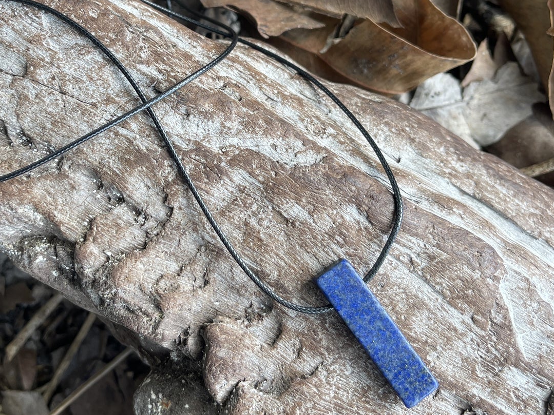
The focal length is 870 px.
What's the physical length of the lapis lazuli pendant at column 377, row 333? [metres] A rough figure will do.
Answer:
0.04
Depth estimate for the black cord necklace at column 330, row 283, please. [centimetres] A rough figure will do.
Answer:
23
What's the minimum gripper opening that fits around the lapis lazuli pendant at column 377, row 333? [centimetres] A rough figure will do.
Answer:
1
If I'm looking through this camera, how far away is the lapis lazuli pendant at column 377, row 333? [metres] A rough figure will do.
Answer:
0.23
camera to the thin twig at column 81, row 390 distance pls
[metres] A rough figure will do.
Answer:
0.29
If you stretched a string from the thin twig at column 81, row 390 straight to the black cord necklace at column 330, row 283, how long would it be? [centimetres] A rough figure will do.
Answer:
10
